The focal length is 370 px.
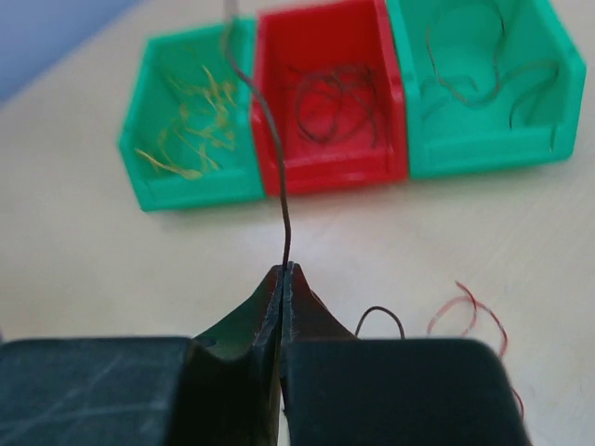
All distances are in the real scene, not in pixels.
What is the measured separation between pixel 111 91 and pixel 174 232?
258 millimetres

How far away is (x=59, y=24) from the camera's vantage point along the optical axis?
557 mm

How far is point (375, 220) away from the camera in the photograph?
1.028ft

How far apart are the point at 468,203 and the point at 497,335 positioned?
0.349ft

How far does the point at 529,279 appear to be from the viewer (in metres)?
0.27

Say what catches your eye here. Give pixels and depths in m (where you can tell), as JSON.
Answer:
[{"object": "green bin", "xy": [483, 153], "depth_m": 0.276}, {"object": "red bin", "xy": [330, 167], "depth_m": 0.297}, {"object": "loose red wire", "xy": [477, 306]}]

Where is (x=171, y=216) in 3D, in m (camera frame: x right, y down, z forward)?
(-0.127, -0.009, 0.364)

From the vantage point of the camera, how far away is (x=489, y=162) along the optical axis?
277 mm

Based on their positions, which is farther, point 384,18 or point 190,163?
point 190,163

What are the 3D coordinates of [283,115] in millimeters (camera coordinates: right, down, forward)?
(-16, -108, 362)

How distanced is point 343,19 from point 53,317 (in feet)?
1.29

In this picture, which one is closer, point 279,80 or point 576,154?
point 576,154

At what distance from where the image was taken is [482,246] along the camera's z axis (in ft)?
0.93

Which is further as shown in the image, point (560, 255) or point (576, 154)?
point (576, 154)

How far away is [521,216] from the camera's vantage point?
11.30 inches

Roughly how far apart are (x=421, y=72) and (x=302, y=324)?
0.36 metres

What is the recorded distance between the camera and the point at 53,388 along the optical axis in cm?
3.1

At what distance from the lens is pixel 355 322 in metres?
0.28
